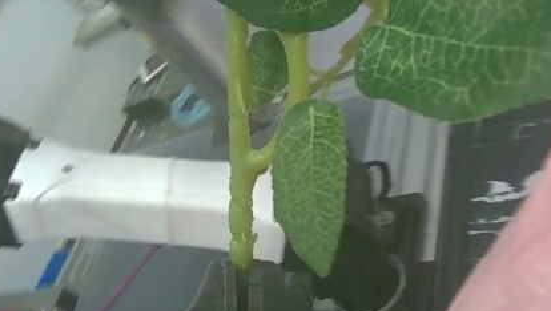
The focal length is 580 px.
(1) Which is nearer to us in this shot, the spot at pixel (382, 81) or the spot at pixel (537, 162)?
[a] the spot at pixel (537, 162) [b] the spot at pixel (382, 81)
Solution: b
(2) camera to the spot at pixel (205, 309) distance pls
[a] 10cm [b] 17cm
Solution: a
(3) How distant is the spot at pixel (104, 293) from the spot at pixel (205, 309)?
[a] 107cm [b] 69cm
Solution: b
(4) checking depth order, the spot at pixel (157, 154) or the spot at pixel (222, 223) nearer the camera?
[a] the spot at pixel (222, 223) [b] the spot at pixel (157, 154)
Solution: a
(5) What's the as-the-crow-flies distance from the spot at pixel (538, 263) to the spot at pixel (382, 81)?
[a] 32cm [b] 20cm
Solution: a
